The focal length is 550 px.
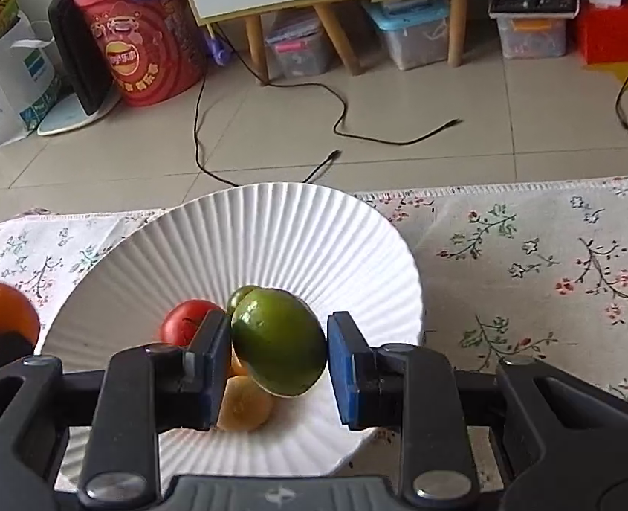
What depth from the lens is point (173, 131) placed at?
46.63 inches

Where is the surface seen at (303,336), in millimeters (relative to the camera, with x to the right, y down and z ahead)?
(-2, 20, 132)

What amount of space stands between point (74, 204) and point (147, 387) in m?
1.134

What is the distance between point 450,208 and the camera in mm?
330

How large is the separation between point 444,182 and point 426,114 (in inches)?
7.85

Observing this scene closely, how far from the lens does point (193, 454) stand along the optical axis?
239 mm

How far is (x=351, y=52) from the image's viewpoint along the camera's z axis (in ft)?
3.654

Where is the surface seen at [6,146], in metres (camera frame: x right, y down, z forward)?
(-0.909, -0.307, 1.434)

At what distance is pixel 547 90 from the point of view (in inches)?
37.14

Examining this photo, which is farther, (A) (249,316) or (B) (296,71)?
(B) (296,71)

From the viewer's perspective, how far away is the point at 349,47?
1108 mm

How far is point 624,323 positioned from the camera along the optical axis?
0.812ft

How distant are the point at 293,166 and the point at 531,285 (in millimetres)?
738

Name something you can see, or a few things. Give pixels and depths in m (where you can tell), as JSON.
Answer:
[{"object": "red tomato", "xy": [188, 323]}, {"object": "yellow-orange fruit", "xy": [244, 404], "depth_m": 0.234}]

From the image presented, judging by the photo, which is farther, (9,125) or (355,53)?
(9,125)

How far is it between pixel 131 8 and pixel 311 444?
3.945 feet

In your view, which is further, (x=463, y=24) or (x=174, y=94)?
(x=174, y=94)

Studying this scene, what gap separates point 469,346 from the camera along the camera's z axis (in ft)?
0.876
